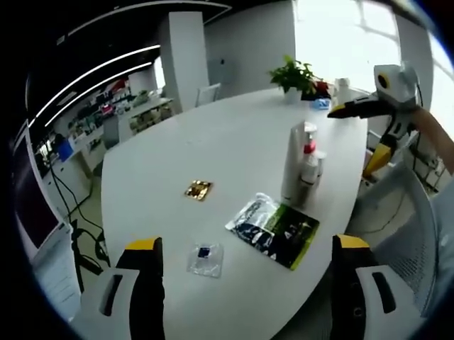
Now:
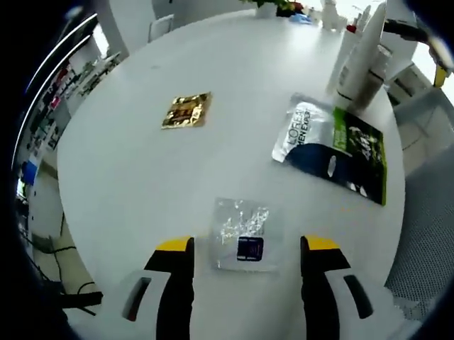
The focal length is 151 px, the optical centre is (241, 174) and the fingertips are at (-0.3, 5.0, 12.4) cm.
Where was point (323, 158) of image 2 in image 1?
[254, 233]
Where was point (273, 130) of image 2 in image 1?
[234, 212]
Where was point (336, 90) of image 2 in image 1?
[282, 193]
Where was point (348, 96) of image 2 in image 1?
[287, 197]
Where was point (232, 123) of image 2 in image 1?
[216, 204]
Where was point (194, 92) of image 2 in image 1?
[206, 179]
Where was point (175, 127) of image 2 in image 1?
[189, 198]
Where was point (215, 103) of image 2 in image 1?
[214, 190]
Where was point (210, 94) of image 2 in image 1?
[213, 184]
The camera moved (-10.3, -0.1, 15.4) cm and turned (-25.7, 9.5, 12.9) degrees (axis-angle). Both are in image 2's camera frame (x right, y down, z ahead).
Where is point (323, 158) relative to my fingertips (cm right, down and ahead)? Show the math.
In image 1: (254, 233)
Lens distortion: too large to triangulate
Depth ≈ 14.4 cm
Right of the camera ≈ 8.8 cm
Down from the camera ≈ -1.7 cm
Offset = (right, down, depth) − fingertips = (8.8, -1.7, 14.4) − (-0.3, 5.0, 12.4) = (9.1, -6.7, 2.0) cm
Between the fingers? no
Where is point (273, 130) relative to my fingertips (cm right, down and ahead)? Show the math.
In image 1: (234, 212)
Lens distortion: small
With the camera's turn undone = (234, 212) rotated by (25.7, -9.5, -12.9) degrees = (210, 147)
Shift in x = 210 − 273 = -63 px
Pixels from centre = 210 − 241 = -31 px
Depth = (focal length × move right − pixels from centre × move ahead) ÷ shift = (151 × (-10.3) − (-31) × 15.4) ÷ (-63) = (-1555.3 − (-477.4)) ÷ (-63) = -1077.9 ÷ (-63) = 17.1 cm
Right of the camera ≈ 3.8 cm
Down from the camera ≈ -5.2 cm
Offset = (right, down, depth) − fingertips = (3.8, -5.2, 17.1) − (-0.3, 5.0, 12.4) = (4.1, -10.2, 4.7) cm
Between the fingers? no
